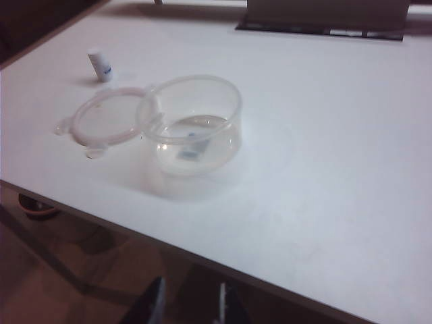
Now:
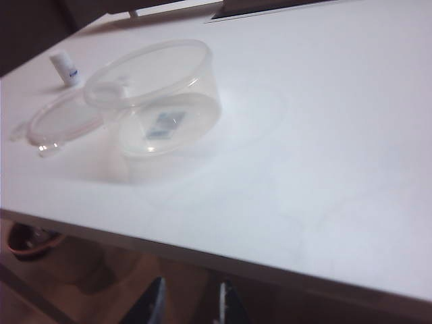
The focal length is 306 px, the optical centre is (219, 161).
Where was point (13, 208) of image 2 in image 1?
[72, 204]
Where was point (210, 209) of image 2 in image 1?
[231, 232]
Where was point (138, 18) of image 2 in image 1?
[162, 6]
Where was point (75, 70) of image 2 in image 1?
[109, 67]
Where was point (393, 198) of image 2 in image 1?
[361, 245]
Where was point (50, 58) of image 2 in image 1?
[89, 55]
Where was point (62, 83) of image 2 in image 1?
[95, 76]
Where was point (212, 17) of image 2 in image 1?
[235, 27]
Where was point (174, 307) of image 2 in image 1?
[167, 272]
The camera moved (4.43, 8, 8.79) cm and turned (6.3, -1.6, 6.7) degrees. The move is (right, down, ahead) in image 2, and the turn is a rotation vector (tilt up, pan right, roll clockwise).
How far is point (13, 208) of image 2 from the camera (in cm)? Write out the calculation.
Match in image 1: (72, 204)
Lens distortion: small
Corrected for the turn = (72, 204) rotated by (-6.3, 1.6, -6.7) degrees = (87, 255)
Disparity in x = 87 - 13 = 74 px
Pixels from centre = 87 - 219 = -132 px
Depth = (focal length × move right - pixels from centre × move ahead) / disparity = (306 × 4.43 - (-132) × 8.79) / 74 = (1355.58 - (-1160.28)) / 74 = 2515.86 / 74 = 34.0 cm
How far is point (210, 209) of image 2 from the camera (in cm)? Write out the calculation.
Match in image 1: (231, 232)
Lens distortion: small
Corrected for the turn = (231, 232) rotated by (-6.3, 1.6, -6.7) degrees = (251, 266)
Disparity in y = 266 - 209 = 57 px
Pixels from centre = 266 - 161 = 105 px
Depth = (focal length × move down - pixels from centre × move ahead) / disparity = (306 × 8 - 105 × 8.79) / 57 = (2448 - 922.95) / 57 = 1525.05 / 57 = 26.8 cm
